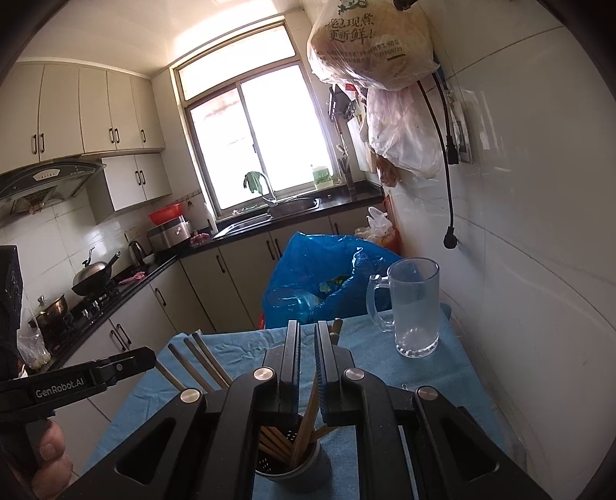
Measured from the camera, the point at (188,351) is 52.8 centimetres away.
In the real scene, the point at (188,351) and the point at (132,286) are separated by 92.9 centimetres, point to point.
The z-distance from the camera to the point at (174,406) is 5.7 centimetres.
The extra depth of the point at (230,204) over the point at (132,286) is 93.7 centimetres.
